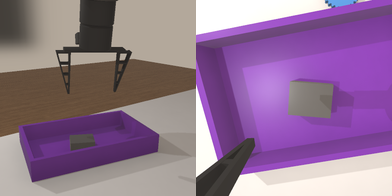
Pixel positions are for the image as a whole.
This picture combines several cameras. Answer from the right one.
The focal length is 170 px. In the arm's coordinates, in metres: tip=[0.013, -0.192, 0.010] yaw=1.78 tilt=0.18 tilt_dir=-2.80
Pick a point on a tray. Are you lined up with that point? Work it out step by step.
Tray: at (339, 50)
Where the gripper would land: (327, 105)
Offset right in the image ~ 0.017 m
Offset up in the image ~ 0.068 m
Image right, in the arm's axes = (cos(yaw), sin(yaw)) = (cos(1.78), sin(1.78)) = (-0.208, 0.978)
Image up, in the arm's axes = (-sin(yaw), cos(yaw)) = (-0.978, -0.208)
Move = offset right * image right + offset up * image up = 0.017 * (-0.208, 0.978) + 0.068 * (-0.978, -0.208) = (-0.070, 0.002) m
New position = tip + move = (0.013, -0.192) + (-0.070, 0.002) = (-0.057, -0.190) m
Length of the move = sqrt((-0.070)**2 + 0.002**2) = 0.070 m
Lined up (within 0.02 m)? 0.070 >= 0.02, so no
